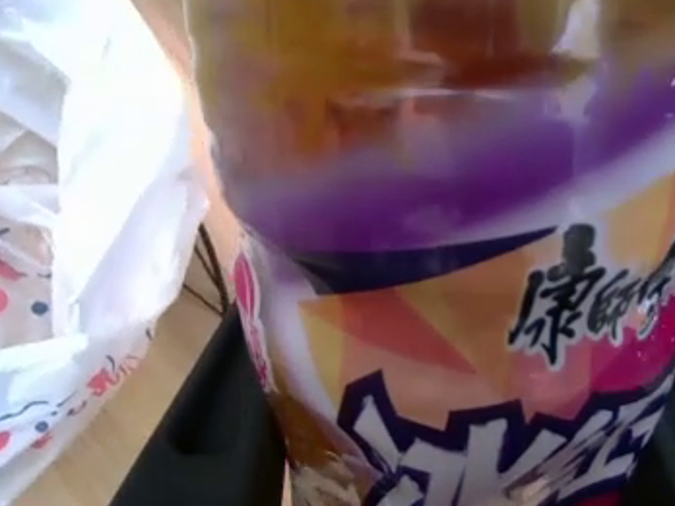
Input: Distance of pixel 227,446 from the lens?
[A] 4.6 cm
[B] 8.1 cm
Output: [B] 8.1 cm
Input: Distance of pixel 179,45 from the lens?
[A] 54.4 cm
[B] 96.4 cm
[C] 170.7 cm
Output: [A] 54.4 cm
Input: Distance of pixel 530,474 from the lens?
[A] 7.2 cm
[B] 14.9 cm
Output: [A] 7.2 cm
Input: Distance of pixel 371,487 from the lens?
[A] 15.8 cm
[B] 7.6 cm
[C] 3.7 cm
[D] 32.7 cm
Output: [B] 7.6 cm
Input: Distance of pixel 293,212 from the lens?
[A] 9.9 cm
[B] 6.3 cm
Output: [B] 6.3 cm
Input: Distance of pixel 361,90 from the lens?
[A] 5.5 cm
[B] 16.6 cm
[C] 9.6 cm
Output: [A] 5.5 cm
